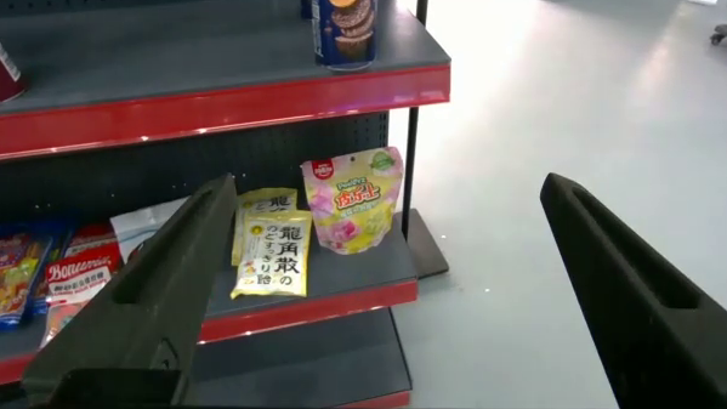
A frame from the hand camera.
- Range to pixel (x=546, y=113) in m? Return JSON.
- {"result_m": 2.03}
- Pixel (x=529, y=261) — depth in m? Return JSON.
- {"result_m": 1.43}
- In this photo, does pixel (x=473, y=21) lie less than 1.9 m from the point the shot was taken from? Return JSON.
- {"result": false}
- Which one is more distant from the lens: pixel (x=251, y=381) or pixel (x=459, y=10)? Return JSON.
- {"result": "pixel (x=459, y=10)"}
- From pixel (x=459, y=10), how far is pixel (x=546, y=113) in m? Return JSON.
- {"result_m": 1.23}
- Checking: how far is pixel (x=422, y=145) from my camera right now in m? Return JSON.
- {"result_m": 1.83}
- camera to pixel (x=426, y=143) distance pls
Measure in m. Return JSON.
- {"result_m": 1.84}
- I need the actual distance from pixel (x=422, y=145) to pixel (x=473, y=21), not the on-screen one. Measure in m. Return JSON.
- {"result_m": 1.39}
